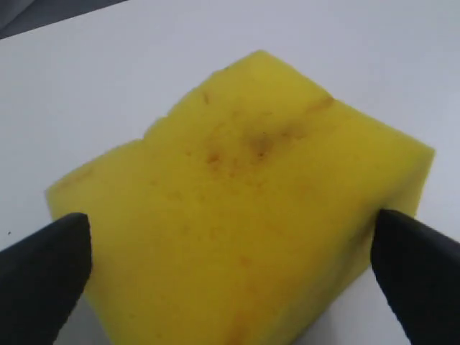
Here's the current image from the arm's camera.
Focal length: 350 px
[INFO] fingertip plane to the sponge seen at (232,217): 0.01 m
